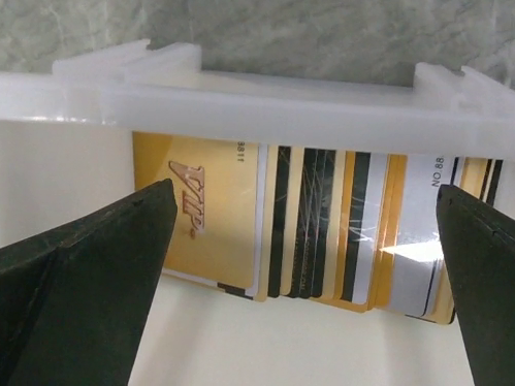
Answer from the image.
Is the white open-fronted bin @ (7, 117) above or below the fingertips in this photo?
above
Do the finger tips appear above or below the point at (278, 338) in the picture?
above
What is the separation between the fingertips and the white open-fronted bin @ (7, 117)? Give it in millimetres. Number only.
85
